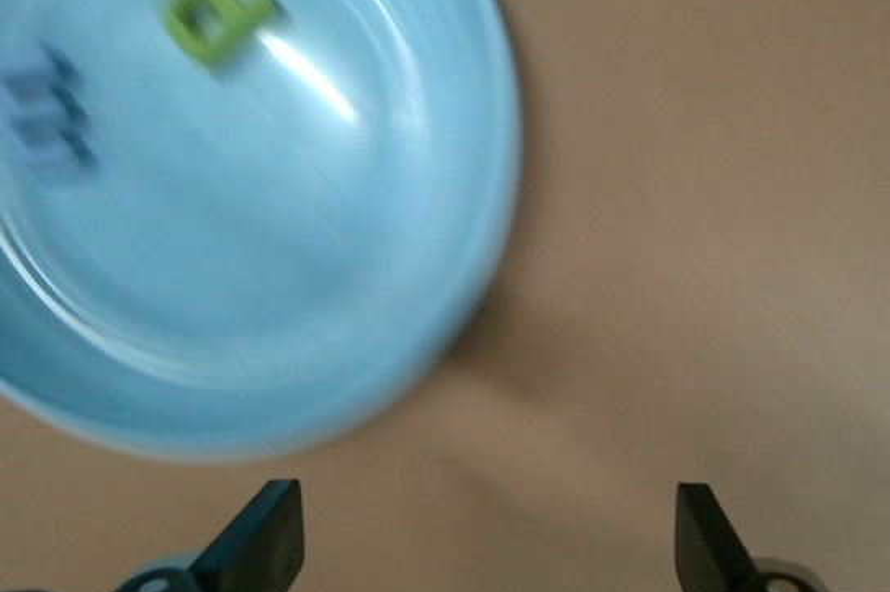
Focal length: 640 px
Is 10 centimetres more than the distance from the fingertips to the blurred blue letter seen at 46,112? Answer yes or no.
no
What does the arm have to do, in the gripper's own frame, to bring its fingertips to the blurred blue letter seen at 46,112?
left by 14.4 centimetres; up by 11.2 centimetres; forward by 4.7 centimetres
